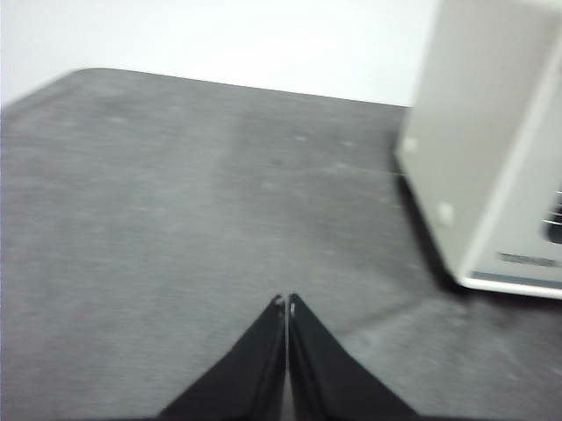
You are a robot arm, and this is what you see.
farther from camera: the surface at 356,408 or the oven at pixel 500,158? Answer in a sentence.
The more distant is the oven at pixel 500,158.
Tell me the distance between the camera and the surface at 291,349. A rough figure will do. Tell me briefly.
Roughly 4 inches from the viewpoint.
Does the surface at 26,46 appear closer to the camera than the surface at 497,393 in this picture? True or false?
False
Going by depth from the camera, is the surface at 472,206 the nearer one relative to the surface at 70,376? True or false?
False
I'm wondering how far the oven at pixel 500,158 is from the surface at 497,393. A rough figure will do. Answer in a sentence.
They're about 6 inches apart.
